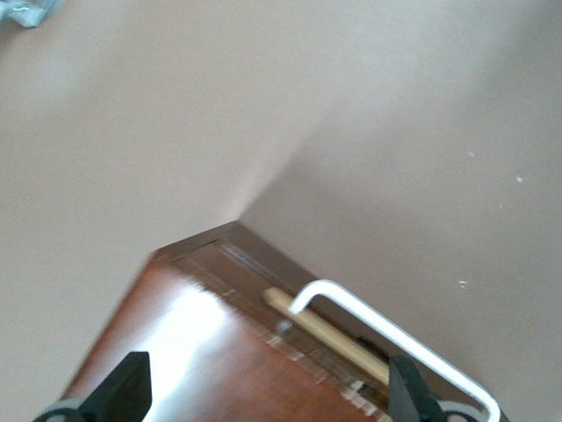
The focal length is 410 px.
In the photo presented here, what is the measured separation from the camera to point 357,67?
16.67 inches

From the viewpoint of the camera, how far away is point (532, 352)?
0.42 metres

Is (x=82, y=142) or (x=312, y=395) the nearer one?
(x=312, y=395)

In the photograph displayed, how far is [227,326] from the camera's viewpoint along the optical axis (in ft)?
0.78

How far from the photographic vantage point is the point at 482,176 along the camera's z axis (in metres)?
0.41

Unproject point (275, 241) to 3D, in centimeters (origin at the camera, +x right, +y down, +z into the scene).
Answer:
(-0.5, 3.4, 44.7)

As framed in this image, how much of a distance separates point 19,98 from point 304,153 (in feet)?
1.10

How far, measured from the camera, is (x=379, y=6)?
416 mm

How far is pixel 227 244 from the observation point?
0.34 metres

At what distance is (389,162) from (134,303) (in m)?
0.29

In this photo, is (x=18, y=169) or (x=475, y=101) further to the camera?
(x=18, y=169)

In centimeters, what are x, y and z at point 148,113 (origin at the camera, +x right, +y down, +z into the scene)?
(-14.7, -10.8, 45.8)

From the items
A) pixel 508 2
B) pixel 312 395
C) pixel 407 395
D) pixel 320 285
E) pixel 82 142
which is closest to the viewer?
pixel 407 395

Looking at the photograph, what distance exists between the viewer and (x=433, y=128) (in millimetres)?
416

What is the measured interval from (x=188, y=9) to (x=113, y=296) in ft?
1.09

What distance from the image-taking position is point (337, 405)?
0.23m

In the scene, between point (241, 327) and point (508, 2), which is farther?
point (508, 2)

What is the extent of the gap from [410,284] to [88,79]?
42.4 cm

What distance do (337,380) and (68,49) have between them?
454 mm

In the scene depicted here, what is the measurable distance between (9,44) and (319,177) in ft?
1.26

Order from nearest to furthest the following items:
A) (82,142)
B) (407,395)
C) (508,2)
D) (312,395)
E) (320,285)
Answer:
1. (407,395)
2. (312,395)
3. (320,285)
4. (508,2)
5. (82,142)

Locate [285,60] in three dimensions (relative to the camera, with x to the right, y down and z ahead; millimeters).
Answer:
(5, -159, 433)

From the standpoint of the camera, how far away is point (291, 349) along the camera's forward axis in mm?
236
